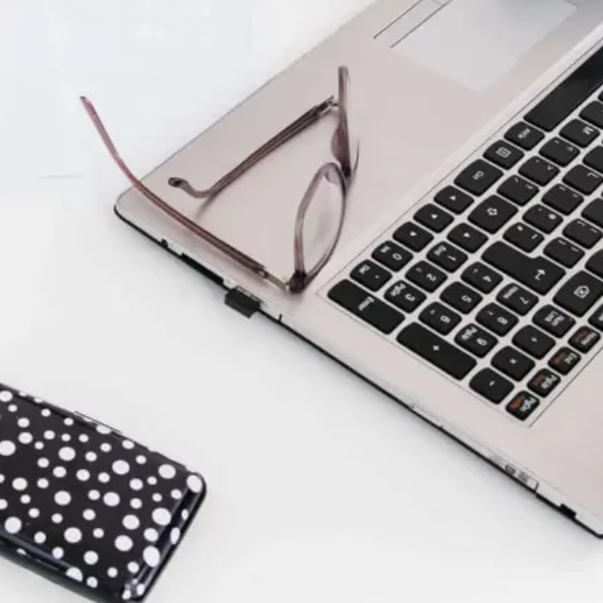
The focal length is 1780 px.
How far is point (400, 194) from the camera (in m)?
0.815
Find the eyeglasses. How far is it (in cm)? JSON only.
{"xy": [310, 208], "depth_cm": 81.0}
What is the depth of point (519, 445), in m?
0.730
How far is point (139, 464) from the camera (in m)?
0.729
